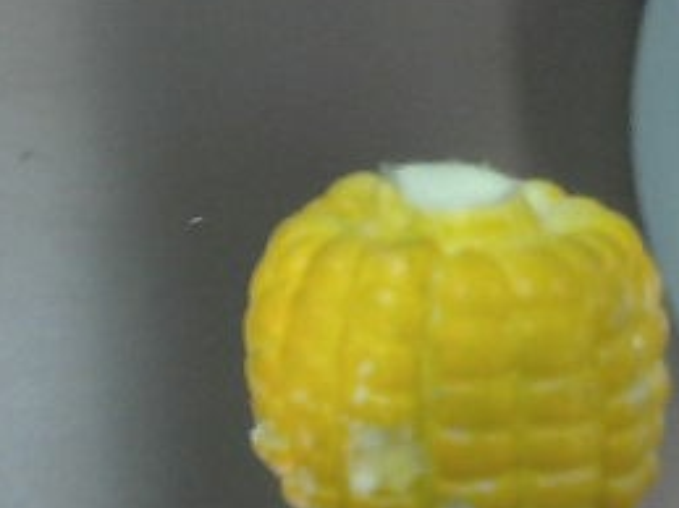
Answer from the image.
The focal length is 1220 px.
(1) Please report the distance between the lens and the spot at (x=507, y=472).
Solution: 4.8 in.
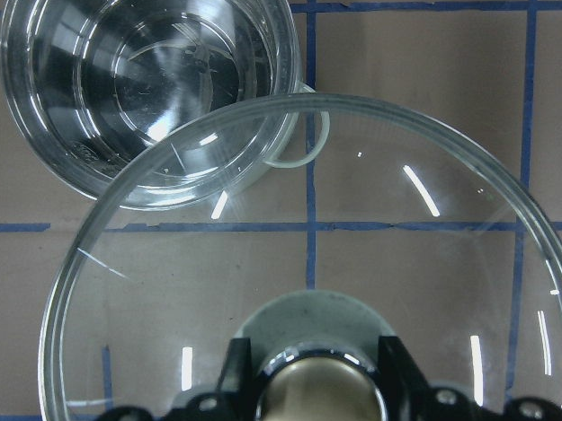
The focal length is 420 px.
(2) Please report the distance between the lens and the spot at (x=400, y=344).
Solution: 5.8 in.
